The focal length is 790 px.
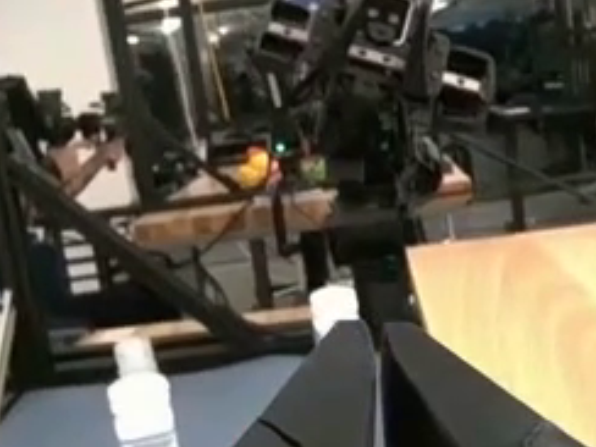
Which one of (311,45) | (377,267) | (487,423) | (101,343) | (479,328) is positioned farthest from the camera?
(101,343)

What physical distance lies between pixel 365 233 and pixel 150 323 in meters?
0.361

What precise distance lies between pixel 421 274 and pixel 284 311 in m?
0.483

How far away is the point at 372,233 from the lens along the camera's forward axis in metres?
0.734

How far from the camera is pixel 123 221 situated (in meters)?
1.804

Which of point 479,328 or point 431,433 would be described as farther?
point 479,328

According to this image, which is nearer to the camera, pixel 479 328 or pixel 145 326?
pixel 479 328

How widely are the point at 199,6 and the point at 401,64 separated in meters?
3.868

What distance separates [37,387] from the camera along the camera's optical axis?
79.4 centimetres

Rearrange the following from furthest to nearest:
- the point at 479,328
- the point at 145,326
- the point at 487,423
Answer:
the point at 145,326, the point at 479,328, the point at 487,423

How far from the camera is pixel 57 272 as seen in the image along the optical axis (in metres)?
0.850

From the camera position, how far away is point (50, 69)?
12.766 ft

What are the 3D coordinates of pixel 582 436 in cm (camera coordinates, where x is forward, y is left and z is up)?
(23.6, -8.6, -6.4)

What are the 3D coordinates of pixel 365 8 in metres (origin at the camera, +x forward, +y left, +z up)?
(0.582, -0.049, 0.157)

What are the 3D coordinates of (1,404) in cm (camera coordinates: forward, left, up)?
(73.7, 27.4, -16.7)

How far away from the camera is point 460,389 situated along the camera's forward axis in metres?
0.083

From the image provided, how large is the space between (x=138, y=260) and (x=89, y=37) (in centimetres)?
337.3

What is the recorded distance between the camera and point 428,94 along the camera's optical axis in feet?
1.933

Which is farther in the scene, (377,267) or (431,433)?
(377,267)

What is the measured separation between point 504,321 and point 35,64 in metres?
3.858

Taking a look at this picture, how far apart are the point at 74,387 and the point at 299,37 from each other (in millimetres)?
415

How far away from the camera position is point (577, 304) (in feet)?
1.186

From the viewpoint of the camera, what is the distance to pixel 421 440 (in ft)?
0.267
